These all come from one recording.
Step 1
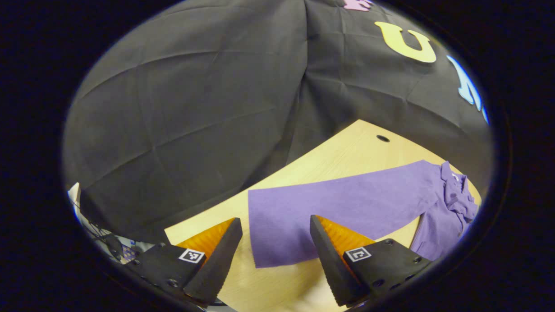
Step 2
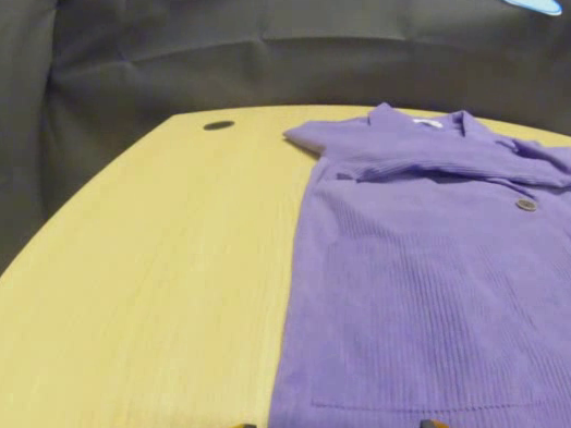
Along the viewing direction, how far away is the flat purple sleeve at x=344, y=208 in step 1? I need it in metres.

approx. 0.199 m

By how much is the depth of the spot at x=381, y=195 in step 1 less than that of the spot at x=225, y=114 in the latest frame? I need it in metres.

0.522 m

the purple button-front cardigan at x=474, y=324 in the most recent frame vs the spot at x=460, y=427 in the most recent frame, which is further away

the purple button-front cardigan at x=474, y=324 in the most recent frame

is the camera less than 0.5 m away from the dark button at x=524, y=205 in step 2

yes

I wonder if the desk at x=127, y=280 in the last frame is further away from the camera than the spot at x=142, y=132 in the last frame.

no

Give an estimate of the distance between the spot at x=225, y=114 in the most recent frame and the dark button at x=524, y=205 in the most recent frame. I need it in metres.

approx. 0.618 m

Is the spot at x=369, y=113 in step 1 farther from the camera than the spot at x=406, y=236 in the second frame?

yes

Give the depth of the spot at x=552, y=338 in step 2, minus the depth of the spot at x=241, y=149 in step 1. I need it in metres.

-0.610 m

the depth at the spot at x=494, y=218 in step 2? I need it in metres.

approx. 0.289 m

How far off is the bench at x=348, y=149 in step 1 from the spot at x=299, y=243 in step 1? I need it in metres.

approx. 0.304 m

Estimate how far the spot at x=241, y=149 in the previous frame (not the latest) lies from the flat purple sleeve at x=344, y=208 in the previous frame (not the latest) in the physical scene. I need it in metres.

approx. 0.661 m

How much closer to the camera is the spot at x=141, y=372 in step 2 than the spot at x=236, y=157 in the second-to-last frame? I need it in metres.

0.589 m

